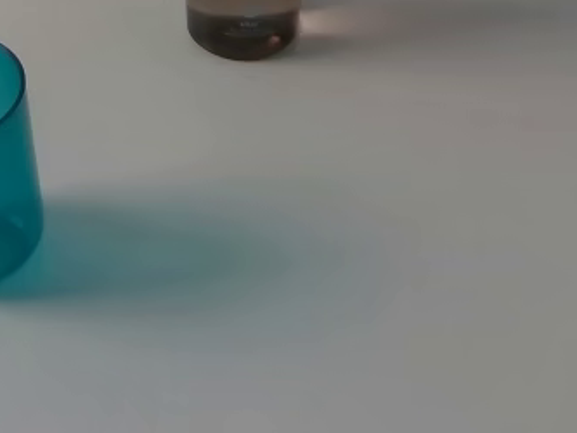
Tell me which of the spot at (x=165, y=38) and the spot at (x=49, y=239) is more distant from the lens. the spot at (x=165, y=38)
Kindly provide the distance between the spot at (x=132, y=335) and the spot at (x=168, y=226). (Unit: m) 0.064 m
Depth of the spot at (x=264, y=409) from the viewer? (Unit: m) 0.429 m
